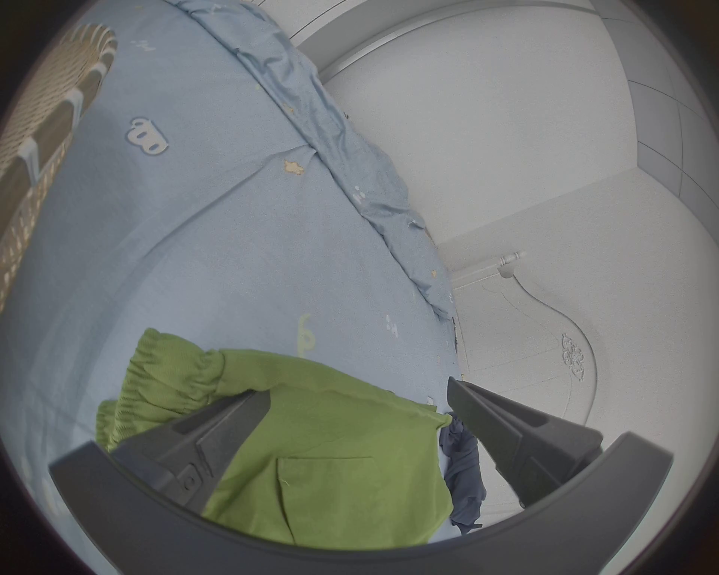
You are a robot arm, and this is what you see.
Point <535, 233> has a depth from the camera of 108.4 centimeters.
The range offset of point <387, 197> beyond point <272, 341> is 31.9 centimeters.
Measured from the camera, the closer of point <302, 247> and point <460, 342> is point <302, 247>.
